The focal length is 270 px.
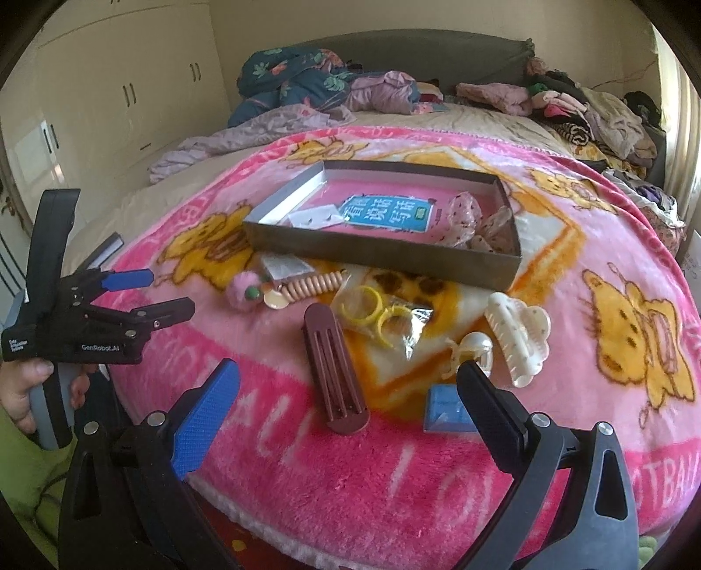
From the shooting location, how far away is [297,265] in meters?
0.261

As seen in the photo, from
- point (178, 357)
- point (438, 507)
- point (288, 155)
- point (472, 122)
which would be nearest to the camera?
point (438, 507)

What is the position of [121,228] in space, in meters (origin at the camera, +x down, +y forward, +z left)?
(-0.173, 0.560, 0.656)

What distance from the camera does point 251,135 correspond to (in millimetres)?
928

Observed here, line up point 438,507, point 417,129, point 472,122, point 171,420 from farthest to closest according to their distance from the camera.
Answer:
point 472,122, point 417,129, point 438,507, point 171,420

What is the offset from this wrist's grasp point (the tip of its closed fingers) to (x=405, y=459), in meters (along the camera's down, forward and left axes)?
(0.076, 0.019, -0.037)

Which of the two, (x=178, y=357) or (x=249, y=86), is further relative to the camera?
(x=249, y=86)

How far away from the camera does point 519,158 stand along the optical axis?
20.80 inches

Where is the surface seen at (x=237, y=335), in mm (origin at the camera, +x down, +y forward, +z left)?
(44, 237, 104)

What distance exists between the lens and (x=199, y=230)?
38.4 centimetres

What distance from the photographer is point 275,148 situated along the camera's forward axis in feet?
2.137

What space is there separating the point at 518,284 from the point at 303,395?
0.225 m

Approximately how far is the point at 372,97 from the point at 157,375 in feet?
4.644

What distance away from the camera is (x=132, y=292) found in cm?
31.0

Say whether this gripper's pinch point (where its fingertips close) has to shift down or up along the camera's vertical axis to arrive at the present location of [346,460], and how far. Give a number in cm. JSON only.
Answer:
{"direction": "down", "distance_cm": 7.9}

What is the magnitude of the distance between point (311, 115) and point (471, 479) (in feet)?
3.888

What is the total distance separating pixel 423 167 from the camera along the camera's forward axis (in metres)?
0.389

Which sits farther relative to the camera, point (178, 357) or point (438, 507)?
point (178, 357)

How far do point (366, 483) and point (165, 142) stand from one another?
106.12 inches

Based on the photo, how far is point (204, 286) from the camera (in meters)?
0.287

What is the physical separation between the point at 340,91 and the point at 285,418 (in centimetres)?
141.2

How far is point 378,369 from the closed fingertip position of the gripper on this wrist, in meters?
0.080

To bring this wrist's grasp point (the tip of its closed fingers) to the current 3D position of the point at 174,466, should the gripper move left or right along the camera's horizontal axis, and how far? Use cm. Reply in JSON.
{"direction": "left", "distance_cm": 4.9}

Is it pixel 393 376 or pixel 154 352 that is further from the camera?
pixel 154 352

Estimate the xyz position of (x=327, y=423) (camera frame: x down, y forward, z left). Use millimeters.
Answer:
(90, 164, 14)

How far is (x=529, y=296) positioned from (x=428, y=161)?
377mm

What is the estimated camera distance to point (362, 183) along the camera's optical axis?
1.410ft
